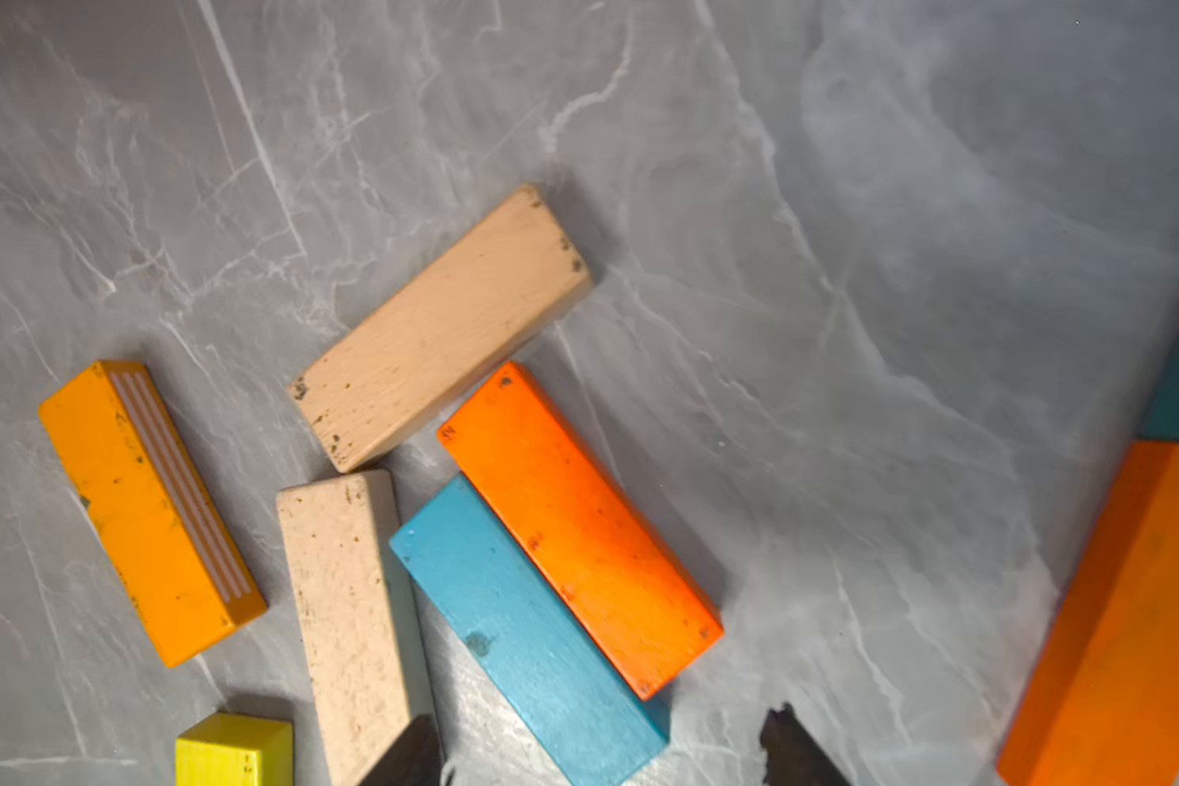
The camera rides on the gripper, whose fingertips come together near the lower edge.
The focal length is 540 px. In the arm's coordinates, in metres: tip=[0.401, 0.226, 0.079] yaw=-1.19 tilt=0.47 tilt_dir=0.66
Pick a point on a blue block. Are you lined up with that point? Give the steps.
Blue block: pixel (592, 724)
Where the gripper would land: (634, 637)
Gap right in the image ~ -0.012 m
Gap up in the image ~ -0.023 m
Image right, in the arm's axes = (cos(yaw), sin(yaw)) = (cos(-1.19), sin(-1.19)) = (0.372, -0.928)
Image up, in the arm's axes = (-sin(yaw), cos(yaw)) = (0.928, 0.372)
Move = gap right * image right + gap up * image up = -0.012 * (0.372, -0.928) + (-0.023) * (0.928, 0.372) = (-0.026, 0.003) m
New position = tip + move = (0.401, 0.226) + (-0.026, 0.003) = (0.375, 0.229) m
Length of the move = sqrt((-0.026)**2 + 0.003**2) = 0.026 m
Lined up (within 0.02 m)? 0.026 >= 0.02, so no
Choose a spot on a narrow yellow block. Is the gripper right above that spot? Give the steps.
Narrow yellow block: pixel (232, 751)
Where the gripper would land: (634, 637)
Gap right in the image ~ -0.123 m
Gap up in the image ~ -0.040 m
Image right, in the arm's axes = (cos(yaw), sin(yaw)) = (cos(-1.19), sin(-1.19)) = (0.372, -0.928)
Image up, in the arm's axes = (-sin(yaw), cos(yaw)) = (0.928, 0.372)
Move = gap right * image right + gap up * image up = -0.123 * (0.372, -0.928) + (-0.040) * (0.928, 0.372) = (-0.083, 0.099) m
New position = tip + move = (0.401, 0.226) + (-0.083, 0.099) = (0.318, 0.325) m
Length of the move = sqrt((-0.083)**2 + 0.099**2) = 0.129 m
Lined up (within 0.02 m)? 0.129 >= 0.02, so no
